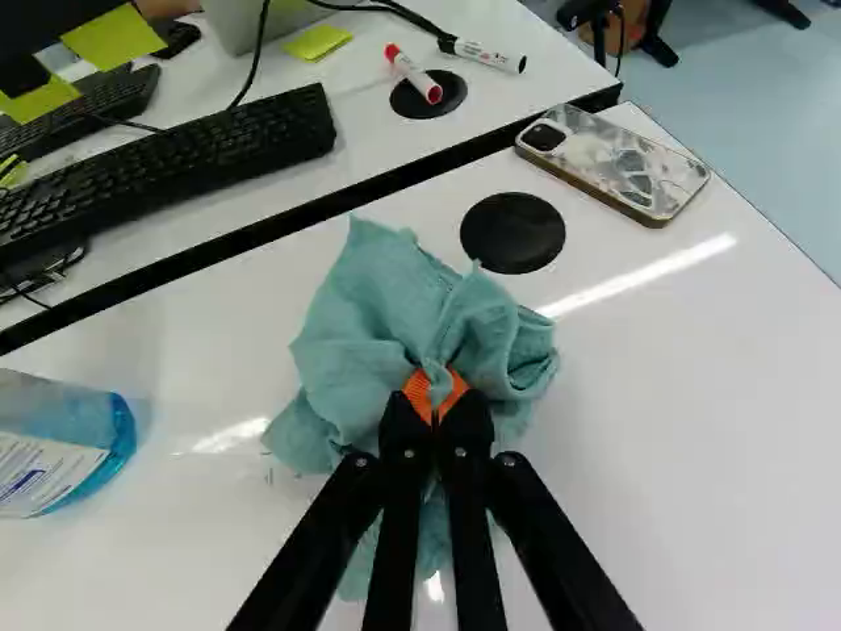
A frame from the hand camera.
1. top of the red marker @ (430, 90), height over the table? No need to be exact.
2 centimetres
